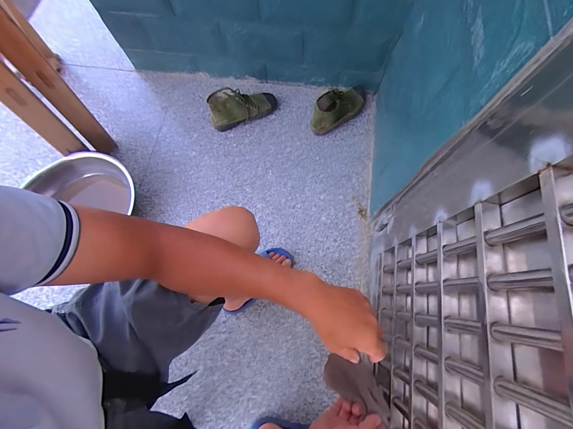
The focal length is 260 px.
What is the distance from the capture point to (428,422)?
0.431 metres

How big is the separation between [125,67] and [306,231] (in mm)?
933

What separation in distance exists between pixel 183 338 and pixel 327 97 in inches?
33.54

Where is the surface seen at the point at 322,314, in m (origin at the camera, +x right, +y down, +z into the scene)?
(0.047, 0.129, 0.340)

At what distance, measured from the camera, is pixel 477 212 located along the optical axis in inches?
13.79

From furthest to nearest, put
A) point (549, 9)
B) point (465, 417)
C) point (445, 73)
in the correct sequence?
point (445, 73), point (465, 417), point (549, 9)

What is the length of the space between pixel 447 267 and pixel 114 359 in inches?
20.65

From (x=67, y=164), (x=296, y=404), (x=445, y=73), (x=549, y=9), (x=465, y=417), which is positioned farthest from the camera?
(x=67, y=164)

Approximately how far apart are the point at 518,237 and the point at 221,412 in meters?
0.801

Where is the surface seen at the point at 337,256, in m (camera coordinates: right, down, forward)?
(0.165, 0.135, 0.857)

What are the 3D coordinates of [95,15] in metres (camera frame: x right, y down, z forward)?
(-0.736, -0.770, 1.021)

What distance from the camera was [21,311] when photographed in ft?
0.719

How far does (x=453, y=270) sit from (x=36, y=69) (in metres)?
1.030

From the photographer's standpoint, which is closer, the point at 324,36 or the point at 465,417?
the point at 465,417

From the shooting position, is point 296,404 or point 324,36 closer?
point 296,404

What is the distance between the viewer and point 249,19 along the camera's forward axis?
2.725 feet

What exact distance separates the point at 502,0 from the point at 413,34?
39.5cm

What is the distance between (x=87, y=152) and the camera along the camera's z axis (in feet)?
2.712

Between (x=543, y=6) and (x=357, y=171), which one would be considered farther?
(x=357, y=171)

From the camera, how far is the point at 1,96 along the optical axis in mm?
637

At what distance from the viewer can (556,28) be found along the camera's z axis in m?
0.253

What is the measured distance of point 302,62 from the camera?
0.922 m

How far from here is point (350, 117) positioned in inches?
39.10
